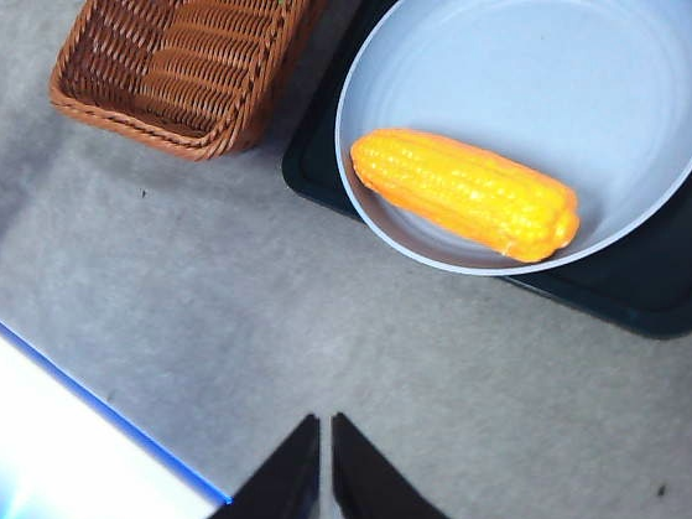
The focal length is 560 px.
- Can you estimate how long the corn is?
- Best guess, 13.2 centimetres.
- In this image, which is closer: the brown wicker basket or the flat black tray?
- The flat black tray is the nearer one.
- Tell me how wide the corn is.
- Approximately 4.5 centimetres.
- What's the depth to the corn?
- Depth: 28.6 centimetres.
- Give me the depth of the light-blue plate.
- Close to 33.5 centimetres.
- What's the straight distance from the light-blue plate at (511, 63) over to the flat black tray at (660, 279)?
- Roughly 15.2 centimetres.
